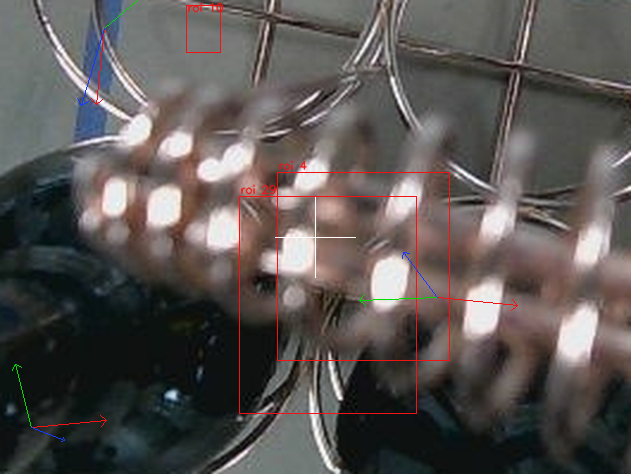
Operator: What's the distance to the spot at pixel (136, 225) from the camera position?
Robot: 16.5 centimeters
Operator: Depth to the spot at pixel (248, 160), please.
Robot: 15.8 centimeters
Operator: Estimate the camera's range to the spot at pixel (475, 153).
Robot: 37.7 centimeters
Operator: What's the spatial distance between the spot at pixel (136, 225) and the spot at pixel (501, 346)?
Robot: 5.6 centimeters
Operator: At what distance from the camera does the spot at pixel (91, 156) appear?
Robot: 24.6 centimeters
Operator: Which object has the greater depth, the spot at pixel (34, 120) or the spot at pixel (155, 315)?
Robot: The spot at pixel (34, 120)
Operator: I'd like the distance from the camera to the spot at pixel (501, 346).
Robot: 16.0 centimeters
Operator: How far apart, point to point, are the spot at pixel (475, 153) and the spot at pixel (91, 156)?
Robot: 16.7 centimeters
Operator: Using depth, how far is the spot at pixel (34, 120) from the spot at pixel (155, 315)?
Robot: 20.3 centimeters
